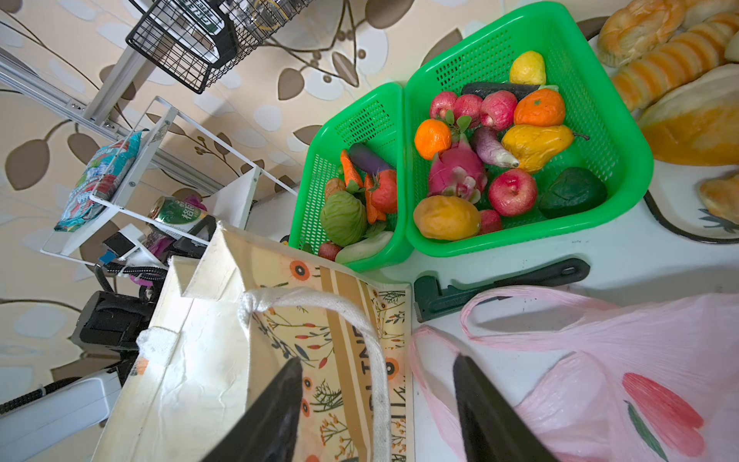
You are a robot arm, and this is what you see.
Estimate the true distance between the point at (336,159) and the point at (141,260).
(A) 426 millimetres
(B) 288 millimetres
A

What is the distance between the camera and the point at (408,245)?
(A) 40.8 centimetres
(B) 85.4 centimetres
A

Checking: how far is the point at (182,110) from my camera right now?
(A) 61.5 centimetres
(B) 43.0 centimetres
A

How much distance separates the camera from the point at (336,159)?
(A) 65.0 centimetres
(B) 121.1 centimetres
A

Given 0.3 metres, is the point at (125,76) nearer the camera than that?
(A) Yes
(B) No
B

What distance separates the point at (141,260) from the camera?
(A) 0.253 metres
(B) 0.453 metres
B

